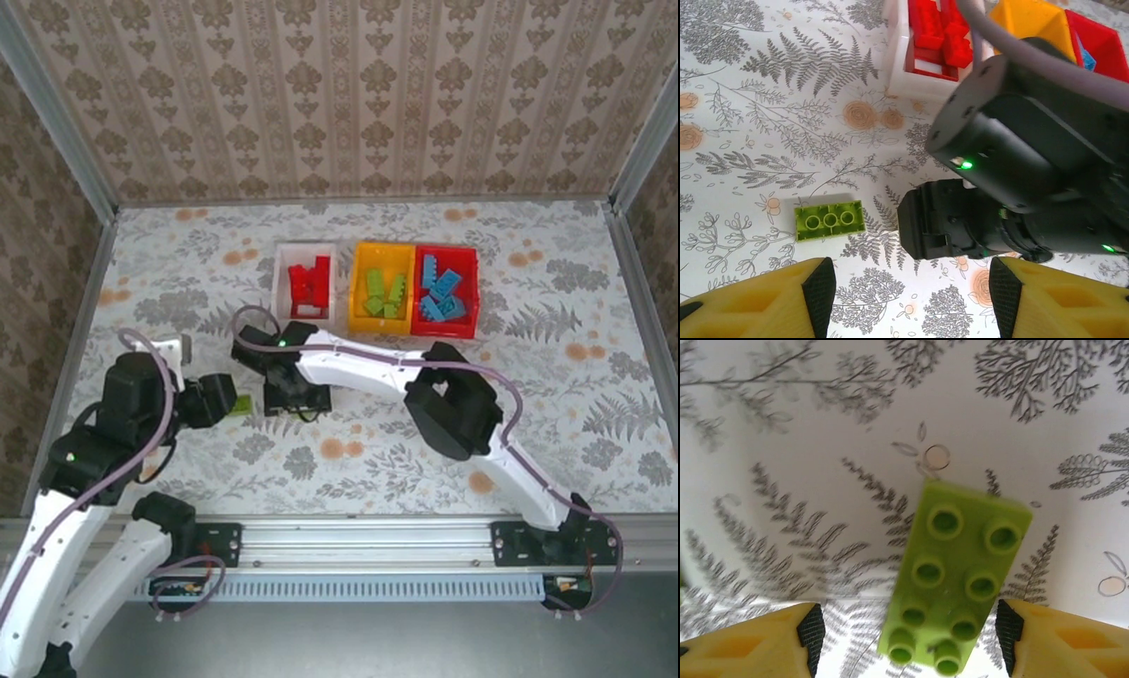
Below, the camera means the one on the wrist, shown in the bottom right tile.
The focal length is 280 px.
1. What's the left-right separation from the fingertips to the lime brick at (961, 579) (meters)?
Close to 0.015 meters to the right.
